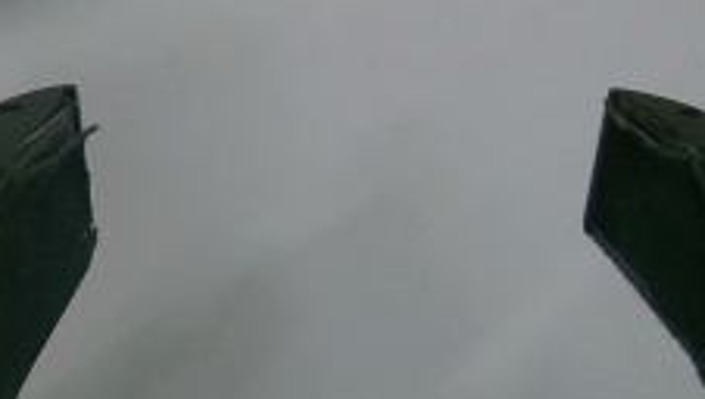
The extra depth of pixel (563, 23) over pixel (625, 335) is 4.6 centimetres.
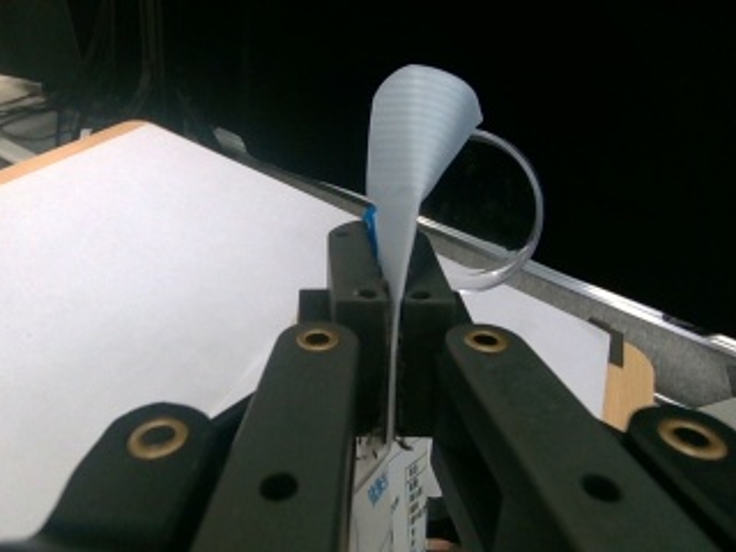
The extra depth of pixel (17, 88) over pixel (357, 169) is 38.9 centimetres.
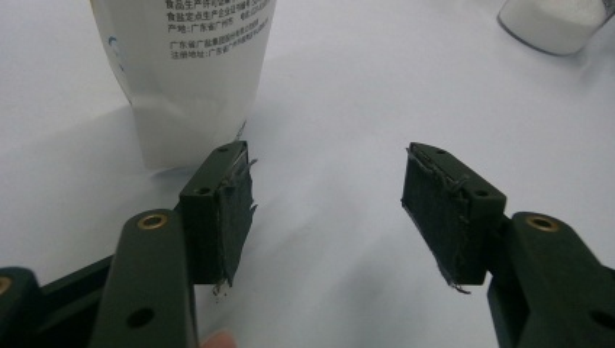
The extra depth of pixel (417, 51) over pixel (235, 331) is 13.4 centimetres.
